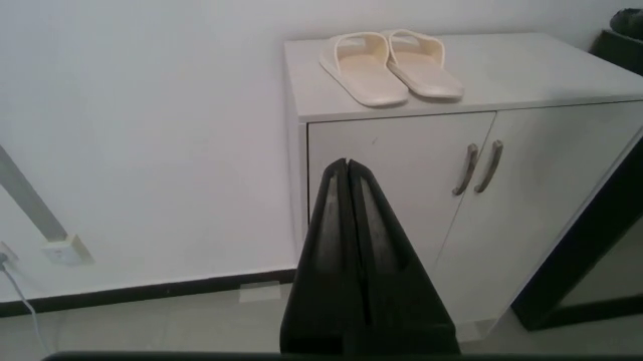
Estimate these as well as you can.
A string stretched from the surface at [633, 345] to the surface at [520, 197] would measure 70.2 cm.
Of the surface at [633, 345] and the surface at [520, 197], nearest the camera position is the surface at [520, 197].
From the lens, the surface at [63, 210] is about 58.8 cm away.
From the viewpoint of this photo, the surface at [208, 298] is 79.2 cm away.
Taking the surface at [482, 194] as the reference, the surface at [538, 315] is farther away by 27.1 cm.
